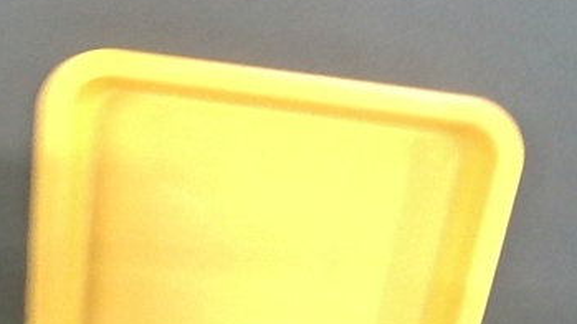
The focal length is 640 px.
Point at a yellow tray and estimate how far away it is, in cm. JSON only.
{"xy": [309, 217], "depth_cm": 38.3}
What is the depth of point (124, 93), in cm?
36.3
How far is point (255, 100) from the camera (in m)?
0.353
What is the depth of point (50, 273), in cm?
36.9
